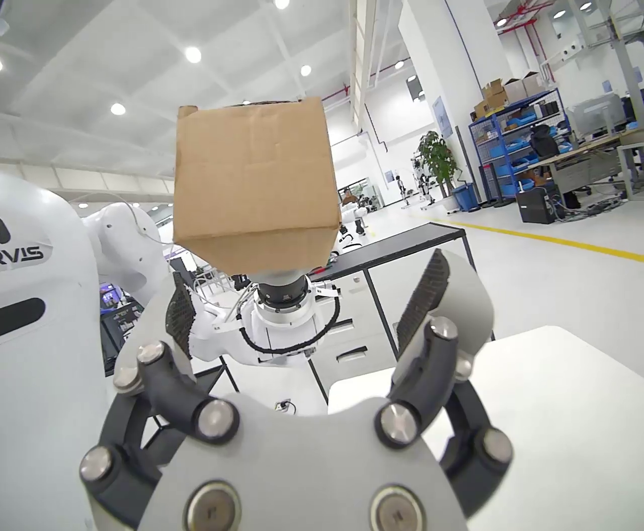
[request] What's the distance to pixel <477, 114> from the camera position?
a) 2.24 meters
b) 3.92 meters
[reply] b)
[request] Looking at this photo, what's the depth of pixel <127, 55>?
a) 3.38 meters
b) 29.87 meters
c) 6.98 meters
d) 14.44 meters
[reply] a)
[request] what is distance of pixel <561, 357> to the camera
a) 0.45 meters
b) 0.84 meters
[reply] a)
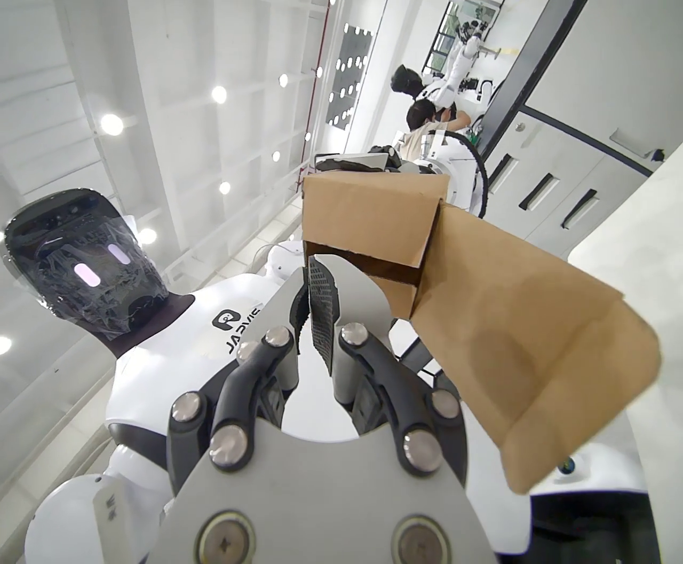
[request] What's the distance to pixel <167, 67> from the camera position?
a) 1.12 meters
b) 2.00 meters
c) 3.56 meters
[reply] c)
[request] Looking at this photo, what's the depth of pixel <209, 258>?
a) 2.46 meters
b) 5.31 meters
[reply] b)
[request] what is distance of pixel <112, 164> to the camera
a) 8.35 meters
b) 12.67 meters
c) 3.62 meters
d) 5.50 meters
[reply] c)
